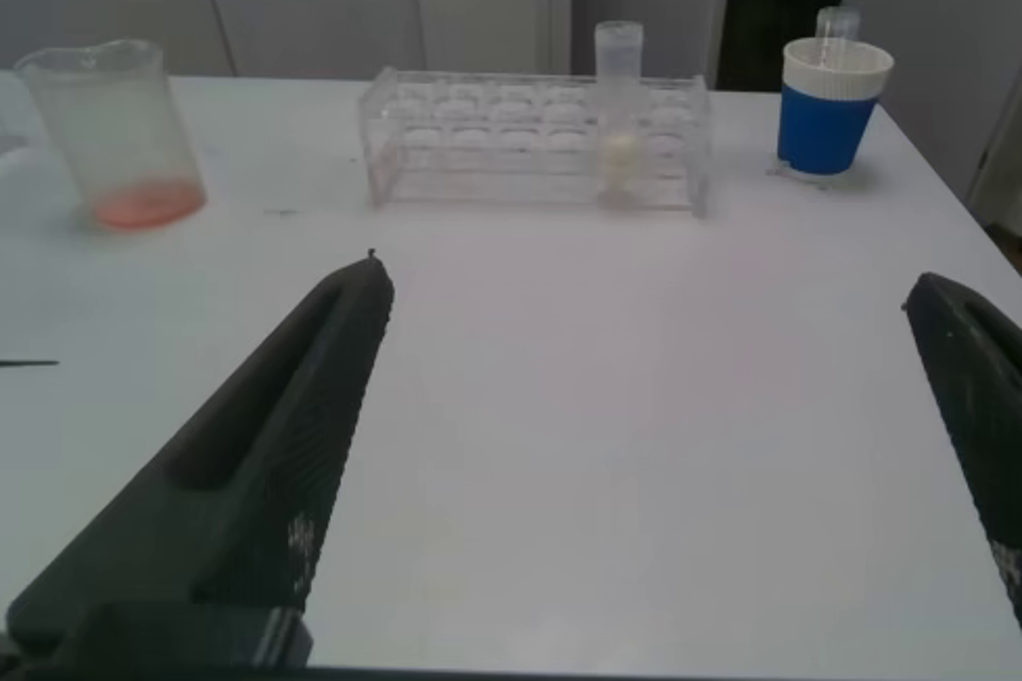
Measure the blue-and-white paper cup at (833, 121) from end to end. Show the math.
Actual size: about 9.8 cm
Edge pixels: (830, 174), (840, 41)
Apparent size = sqrt((840 - 830)^2 + (174 - 41)^2) = 133 px
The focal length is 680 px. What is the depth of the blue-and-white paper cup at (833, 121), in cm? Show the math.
Distance = focal length * actual size / apparent size = 680 * 9.8 / 133 = 50.1 cm
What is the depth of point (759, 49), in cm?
270.7
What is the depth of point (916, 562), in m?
0.279
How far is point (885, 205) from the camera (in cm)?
50.1
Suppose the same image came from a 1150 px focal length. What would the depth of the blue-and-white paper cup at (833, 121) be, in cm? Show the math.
Distance = focal length * actual size / apparent size = 1150 * 9.8 / 133 = 84.7 cm
